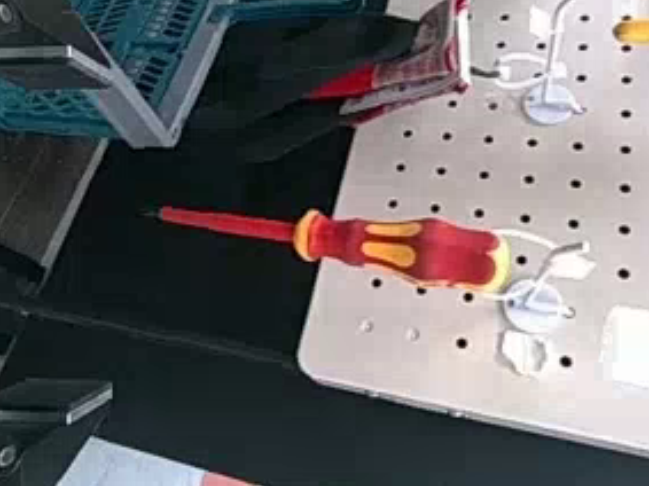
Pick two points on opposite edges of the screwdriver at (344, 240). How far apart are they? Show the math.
True span ≈ 19.0 cm
Opposite edges: (158, 216), (509, 262)
Span in the image = √((509 − 158)² + (262 − 216)²) = 354 px
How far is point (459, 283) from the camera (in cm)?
22.5
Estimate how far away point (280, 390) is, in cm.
34.5
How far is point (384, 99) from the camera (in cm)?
32.3
